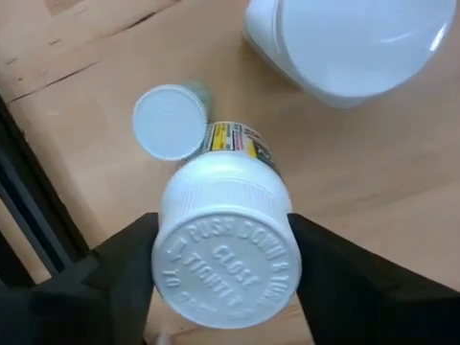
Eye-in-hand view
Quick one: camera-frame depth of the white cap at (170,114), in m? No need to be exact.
0.11 metres
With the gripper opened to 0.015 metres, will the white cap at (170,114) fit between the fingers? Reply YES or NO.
NO
